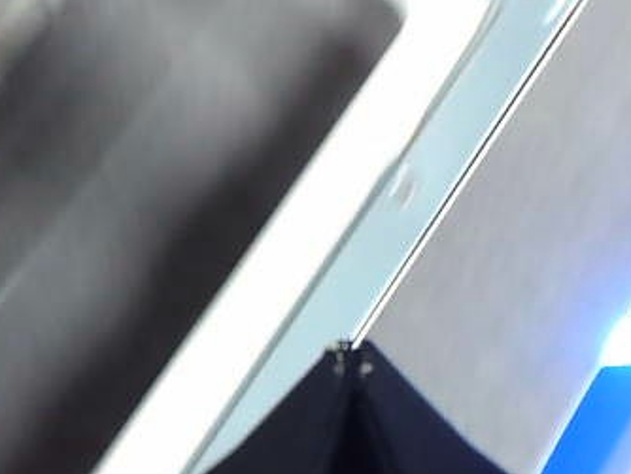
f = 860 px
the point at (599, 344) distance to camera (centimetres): 31.4
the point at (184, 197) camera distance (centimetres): 30.0
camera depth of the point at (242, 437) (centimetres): 26.4
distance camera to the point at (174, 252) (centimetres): 29.9
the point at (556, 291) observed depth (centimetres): 31.5
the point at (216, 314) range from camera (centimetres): 26.9
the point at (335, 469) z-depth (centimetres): 10.3
